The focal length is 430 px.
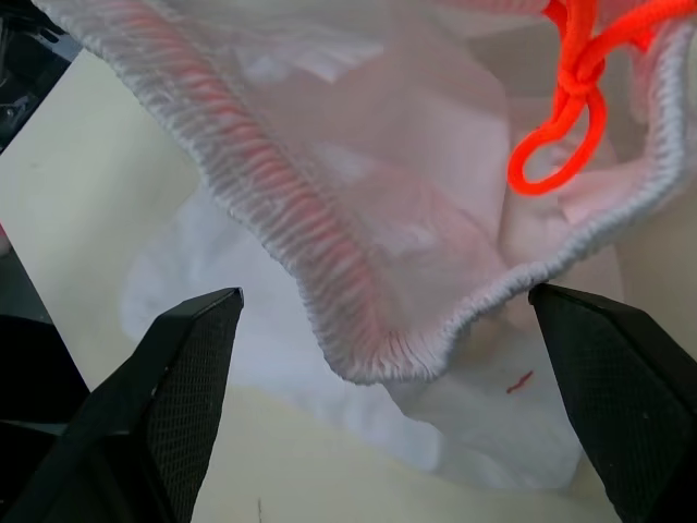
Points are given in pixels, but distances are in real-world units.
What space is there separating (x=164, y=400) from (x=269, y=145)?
5.1cm

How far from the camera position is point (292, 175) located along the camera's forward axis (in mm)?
85

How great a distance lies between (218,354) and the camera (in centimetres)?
8.4

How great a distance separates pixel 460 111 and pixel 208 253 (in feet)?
0.567

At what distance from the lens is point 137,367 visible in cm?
6.5

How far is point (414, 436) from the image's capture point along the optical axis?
0.548 ft

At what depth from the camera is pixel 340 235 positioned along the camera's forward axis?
86mm

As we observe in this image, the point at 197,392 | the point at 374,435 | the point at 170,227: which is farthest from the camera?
the point at 170,227

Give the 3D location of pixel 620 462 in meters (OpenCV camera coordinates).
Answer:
(0.044, 0.032, 0.069)

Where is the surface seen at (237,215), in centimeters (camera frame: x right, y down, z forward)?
(-2.0, -0.9, 8.2)

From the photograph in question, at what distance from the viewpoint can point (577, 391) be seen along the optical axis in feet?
0.265

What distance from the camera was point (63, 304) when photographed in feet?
1.105

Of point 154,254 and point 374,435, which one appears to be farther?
point 154,254

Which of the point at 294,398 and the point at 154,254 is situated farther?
the point at 154,254

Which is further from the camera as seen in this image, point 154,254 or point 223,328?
point 154,254

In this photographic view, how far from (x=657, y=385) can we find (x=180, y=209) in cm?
28.5

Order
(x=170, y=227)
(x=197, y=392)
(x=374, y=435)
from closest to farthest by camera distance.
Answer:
1. (x=197, y=392)
2. (x=374, y=435)
3. (x=170, y=227)

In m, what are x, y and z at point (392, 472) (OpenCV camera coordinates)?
(0.019, 0.082, 0.168)

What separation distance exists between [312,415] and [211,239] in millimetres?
128

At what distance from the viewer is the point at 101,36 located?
78mm

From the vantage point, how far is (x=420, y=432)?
16.6cm

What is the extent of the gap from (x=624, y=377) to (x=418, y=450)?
11.2 centimetres

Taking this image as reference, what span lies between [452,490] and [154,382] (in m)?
0.131
